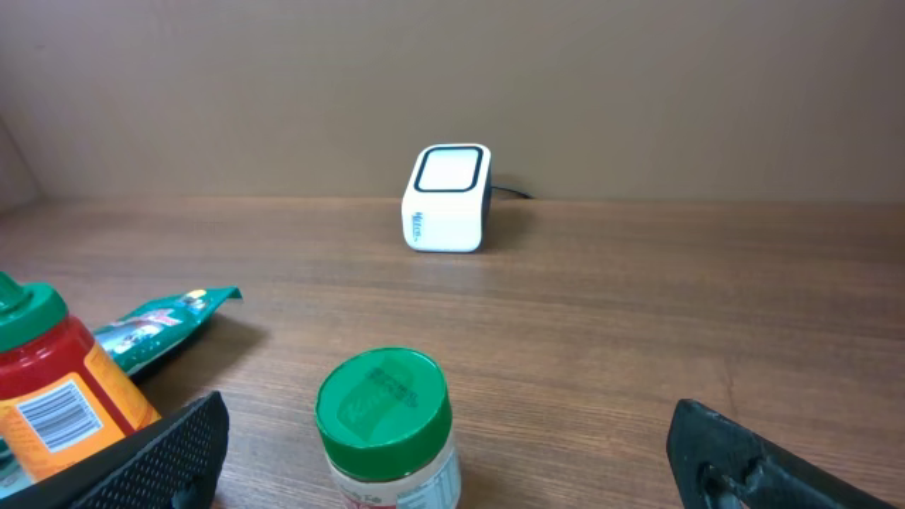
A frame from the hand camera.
Someone wants to drag the green packet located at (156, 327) to the jar lid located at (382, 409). Do they drag it right or left in the picture? -> right
In the camera image, which side of the hand is the barcode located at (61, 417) on: right or left? -> left
On screen, must the green packet move down or up to reach the barcode? -> down
To get to the barcode, which way along the depth axis does the green packet move, closer to the camera or farther from it? -> closer
The green packet stays put; to reach it, must the jar lid move farther from the camera or closer to it? -> farther
